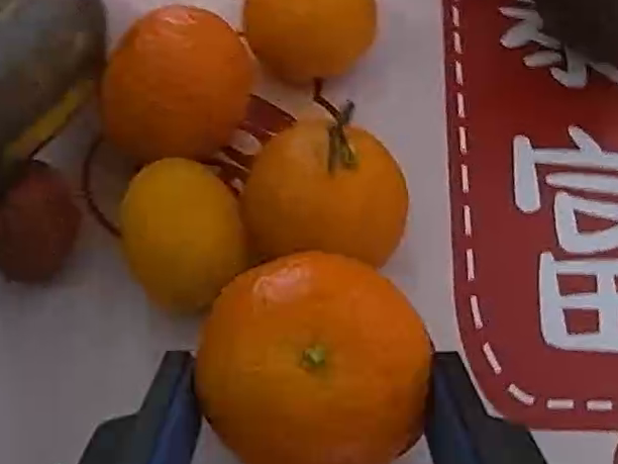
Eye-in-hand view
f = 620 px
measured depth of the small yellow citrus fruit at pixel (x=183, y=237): 0.139 m
